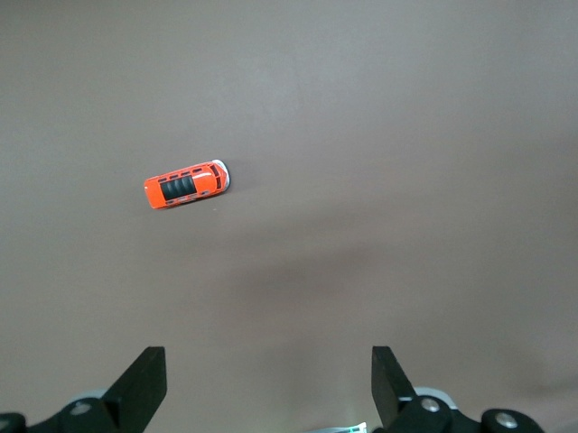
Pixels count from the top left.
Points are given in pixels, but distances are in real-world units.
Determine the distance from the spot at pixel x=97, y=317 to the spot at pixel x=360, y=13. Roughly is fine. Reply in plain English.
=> Straight line: 0.67 metres.
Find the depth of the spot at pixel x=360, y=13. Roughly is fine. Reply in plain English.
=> Its depth is about 0.52 metres.
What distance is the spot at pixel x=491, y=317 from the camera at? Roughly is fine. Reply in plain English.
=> That's 0.62 metres.
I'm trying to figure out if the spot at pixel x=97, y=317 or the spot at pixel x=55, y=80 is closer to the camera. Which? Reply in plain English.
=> Looks like the spot at pixel x=55, y=80.
